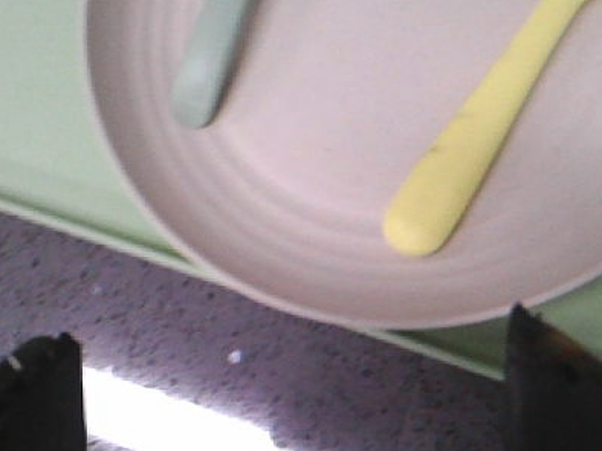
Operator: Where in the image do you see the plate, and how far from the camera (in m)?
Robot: <355, 136>, 0.274 m
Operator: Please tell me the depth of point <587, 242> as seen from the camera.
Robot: 0.242 m
